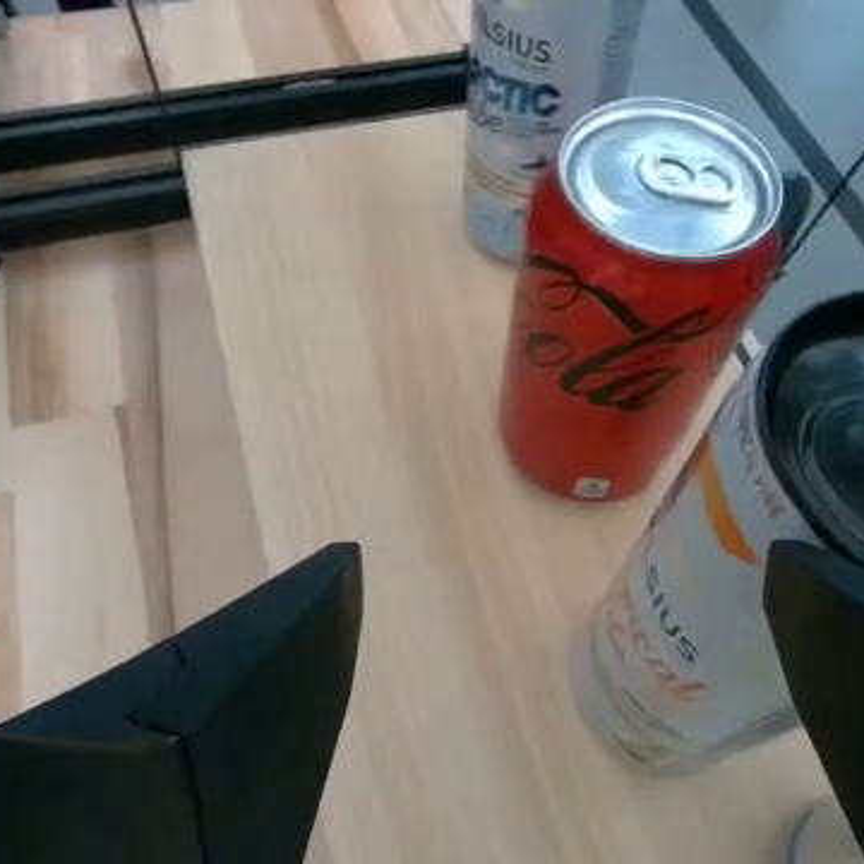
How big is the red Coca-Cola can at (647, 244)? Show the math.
Actual span ~ 12.8 cm
Edges: (516, 467), (723, 115)
Span in the image = sqrt((723 - 516)**2 + (467 - 115)**2) = 408 px
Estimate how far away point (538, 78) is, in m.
0.25
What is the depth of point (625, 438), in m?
0.23
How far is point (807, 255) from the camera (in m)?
1.59
